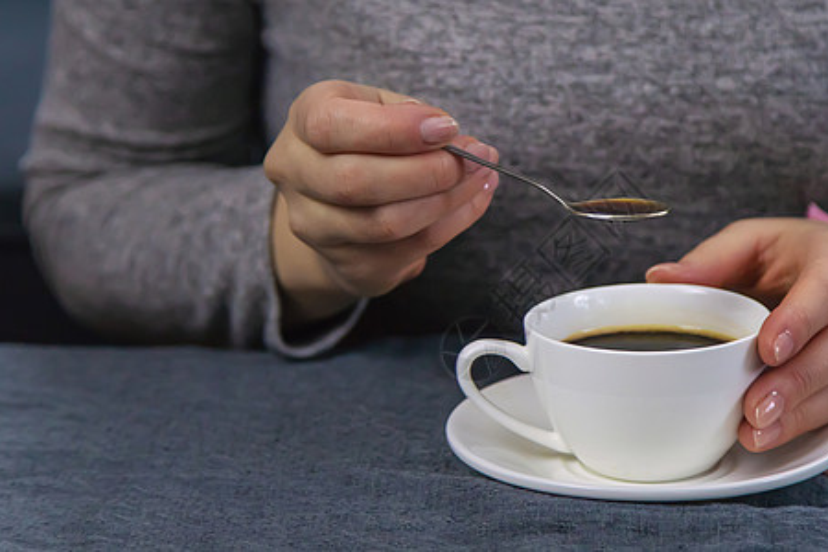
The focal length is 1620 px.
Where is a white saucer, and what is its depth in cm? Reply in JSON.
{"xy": [591, 484], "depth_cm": 54.5}
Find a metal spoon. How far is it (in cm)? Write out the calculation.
Position in the image: (587, 205)
Edge pixels: (442, 148), (665, 214)
Apparent span = √((665 - 442)² + (214 - 148)²) = 233 px
Actual span ≈ 8.8 cm
Depth = focal length × actual span / apparent span = 1620 × 8.8 / 233 = 61.2 cm
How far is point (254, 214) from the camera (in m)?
0.739
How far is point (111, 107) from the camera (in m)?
0.810
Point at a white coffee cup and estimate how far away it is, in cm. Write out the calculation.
Position in the image: (633, 387)
Edge pixels: (457, 379), (762, 368)
Apparent span = √((762 - 457)² + (379 - 368)²) = 305 px
Actual span ≈ 10.4 cm
Depth = focal length × actual span / apparent span = 1620 × 10.4 / 305 = 55.2 cm
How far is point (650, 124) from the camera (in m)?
0.732
